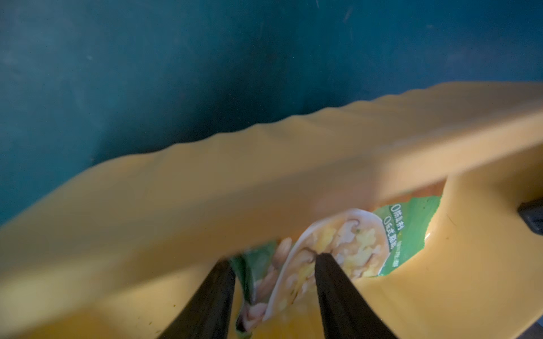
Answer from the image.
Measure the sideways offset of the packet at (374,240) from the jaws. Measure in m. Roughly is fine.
0.07 meters right, approximately.
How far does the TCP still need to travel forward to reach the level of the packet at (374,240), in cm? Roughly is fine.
Close to 3 centimeters.
